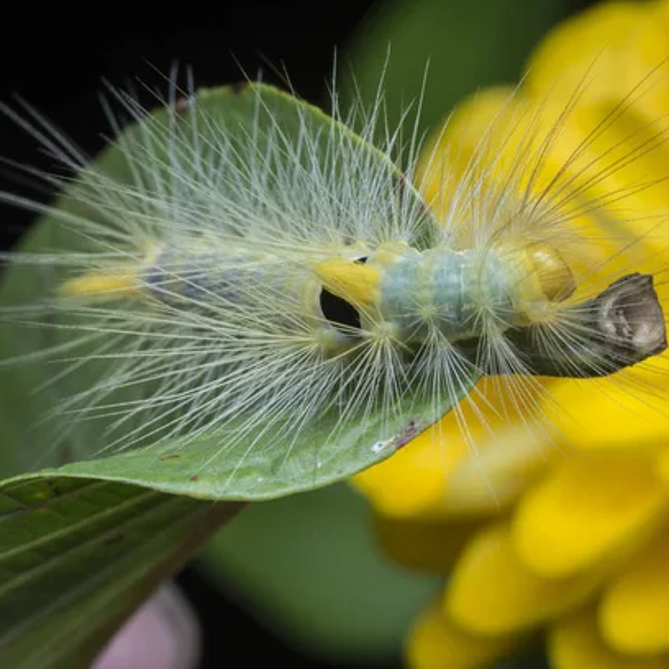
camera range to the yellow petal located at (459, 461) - 4.4 inches
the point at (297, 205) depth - 4.2 inches
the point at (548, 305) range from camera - 3.6 inches
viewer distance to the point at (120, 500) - 3.3 inches
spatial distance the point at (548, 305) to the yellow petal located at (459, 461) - 0.9 inches
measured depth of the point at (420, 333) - 3.8 inches
